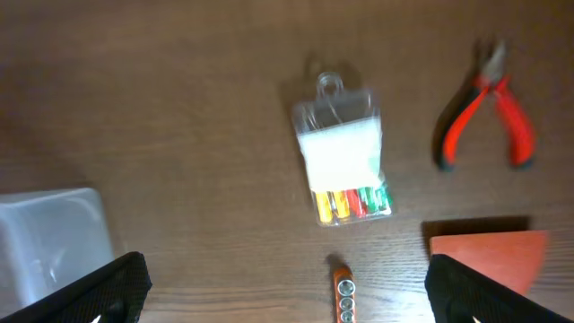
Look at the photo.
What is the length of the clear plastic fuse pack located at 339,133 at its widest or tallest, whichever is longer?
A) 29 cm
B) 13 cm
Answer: B
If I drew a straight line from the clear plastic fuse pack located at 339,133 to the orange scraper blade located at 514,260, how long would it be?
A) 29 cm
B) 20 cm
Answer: B
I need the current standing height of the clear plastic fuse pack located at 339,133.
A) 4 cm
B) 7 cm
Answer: A
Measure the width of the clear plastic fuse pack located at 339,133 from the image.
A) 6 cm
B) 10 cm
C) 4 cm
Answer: A
